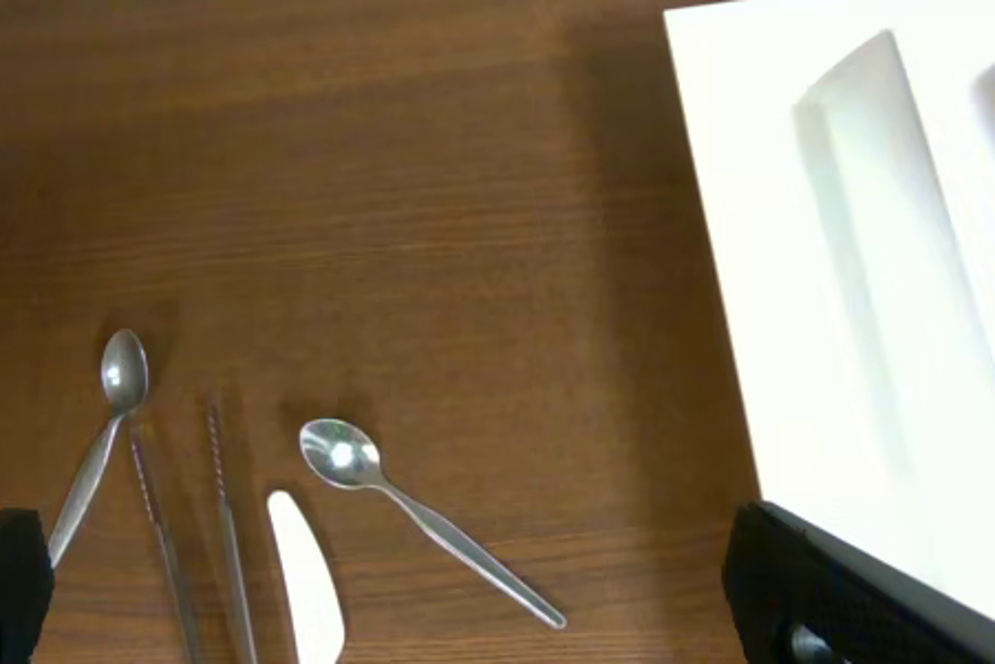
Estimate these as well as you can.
From the end effector fingertips to the small spoon at x=122, y=358 it is 29 cm.
For alignment with the utensil at x=338, y=451, the direction of travel is left.
The utensil at x=338, y=451 sits 33 cm from the camera.
